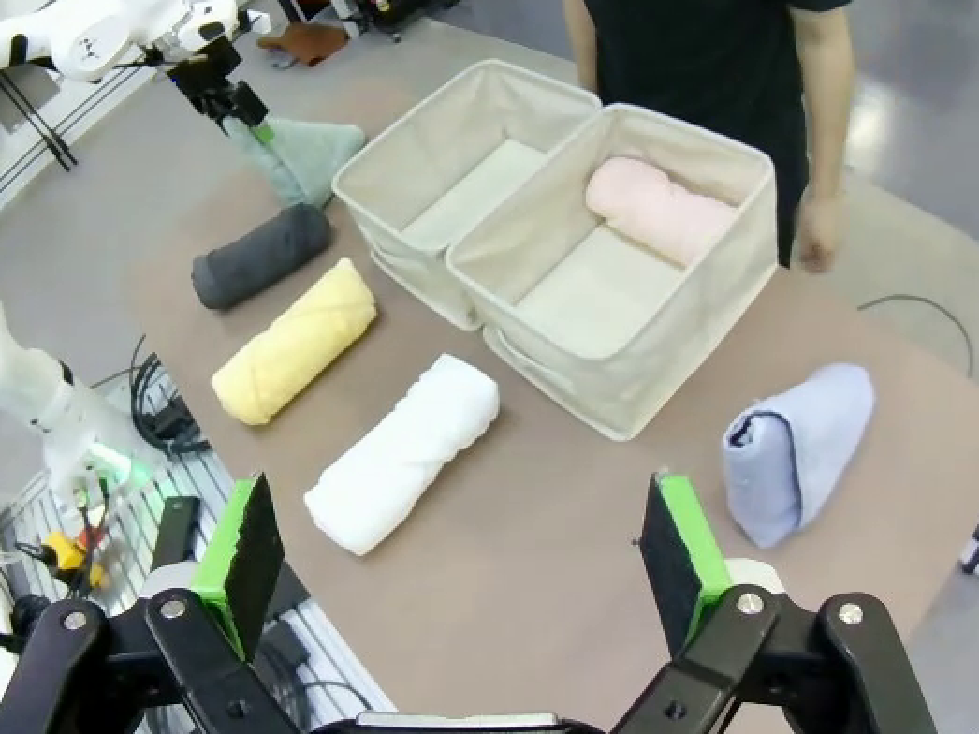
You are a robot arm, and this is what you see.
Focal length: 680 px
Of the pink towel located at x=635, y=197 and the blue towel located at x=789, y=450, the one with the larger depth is the pink towel.
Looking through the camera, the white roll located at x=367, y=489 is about 61.8 centimetres away.
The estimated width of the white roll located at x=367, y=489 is 7.5 centimetres.
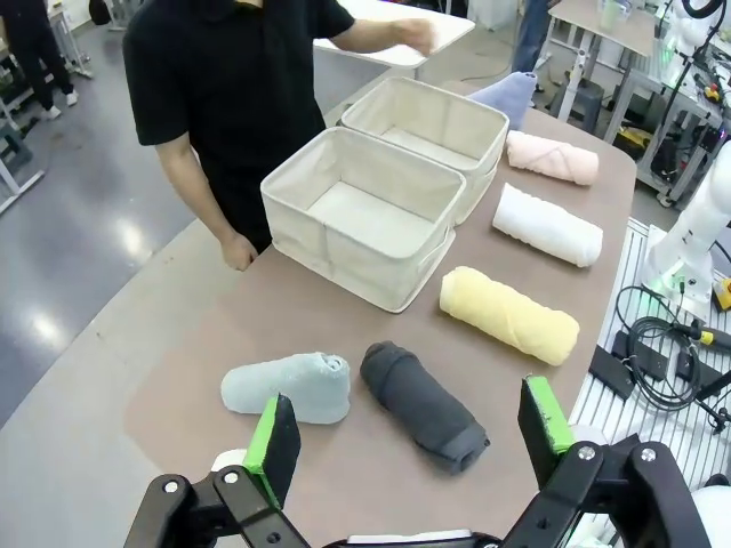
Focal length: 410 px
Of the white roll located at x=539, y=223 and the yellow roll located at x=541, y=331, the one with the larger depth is the white roll.
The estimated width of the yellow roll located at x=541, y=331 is 7.6 centimetres.
